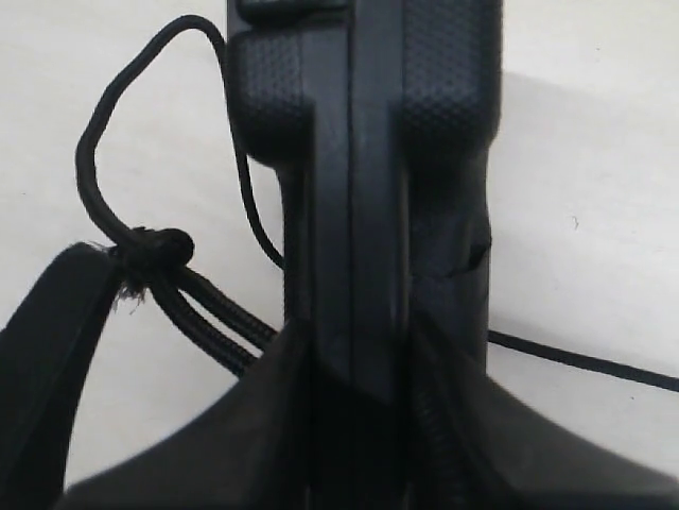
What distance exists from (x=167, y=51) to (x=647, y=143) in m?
0.309

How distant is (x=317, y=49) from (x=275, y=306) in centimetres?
25.6

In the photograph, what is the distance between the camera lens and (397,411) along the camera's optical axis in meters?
0.103

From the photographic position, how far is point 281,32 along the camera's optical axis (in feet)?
0.349

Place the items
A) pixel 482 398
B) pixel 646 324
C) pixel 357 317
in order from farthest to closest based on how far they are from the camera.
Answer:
pixel 646 324
pixel 357 317
pixel 482 398

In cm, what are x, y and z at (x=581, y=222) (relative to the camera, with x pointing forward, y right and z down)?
(29.5, 13.7, -0.6)

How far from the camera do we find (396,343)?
0.336 feet

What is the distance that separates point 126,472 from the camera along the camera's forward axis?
61mm

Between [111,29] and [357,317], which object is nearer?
[357,317]

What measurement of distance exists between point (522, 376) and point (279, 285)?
0.516ft

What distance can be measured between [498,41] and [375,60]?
0.082 ft

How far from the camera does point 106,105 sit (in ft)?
1.245

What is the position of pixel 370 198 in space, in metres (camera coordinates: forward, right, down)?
(0.102, 0.006, -0.007)

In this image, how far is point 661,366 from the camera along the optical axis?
28.3cm

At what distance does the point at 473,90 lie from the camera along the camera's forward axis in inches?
4.00

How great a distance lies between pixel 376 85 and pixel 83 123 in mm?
347

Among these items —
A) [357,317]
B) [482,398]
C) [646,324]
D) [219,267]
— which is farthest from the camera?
[219,267]

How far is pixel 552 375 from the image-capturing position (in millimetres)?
298

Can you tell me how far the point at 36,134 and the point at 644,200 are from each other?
41.3 cm

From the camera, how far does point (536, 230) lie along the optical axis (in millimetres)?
302

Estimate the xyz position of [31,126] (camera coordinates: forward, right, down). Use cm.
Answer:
(39.9, -23.2, -8.0)

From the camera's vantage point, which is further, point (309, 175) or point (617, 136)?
point (617, 136)

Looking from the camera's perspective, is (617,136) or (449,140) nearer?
(449,140)
